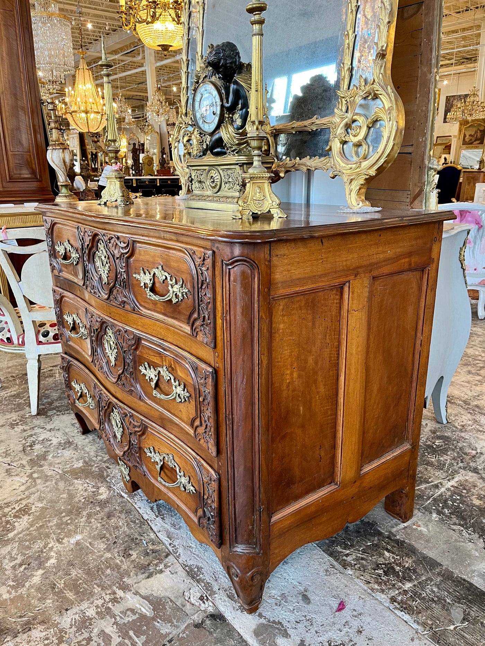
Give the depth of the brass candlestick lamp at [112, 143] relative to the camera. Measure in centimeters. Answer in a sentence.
The brass candlestick lamp at [112, 143] has a depth from the camera of 211.3 cm.
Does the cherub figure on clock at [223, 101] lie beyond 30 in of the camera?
Yes
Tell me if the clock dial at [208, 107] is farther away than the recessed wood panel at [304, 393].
Yes
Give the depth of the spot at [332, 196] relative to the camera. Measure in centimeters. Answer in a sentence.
Measured from the camera, the spot at [332, 196] is 192.1 cm away.
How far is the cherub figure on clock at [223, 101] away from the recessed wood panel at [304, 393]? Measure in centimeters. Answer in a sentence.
The distance separating the cherub figure on clock at [223, 101] and the recessed wood panel at [304, 393] is roughly 87.9 cm.
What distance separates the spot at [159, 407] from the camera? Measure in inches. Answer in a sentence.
The spot at [159, 407] lies at roughly 65.6 in from the camera.
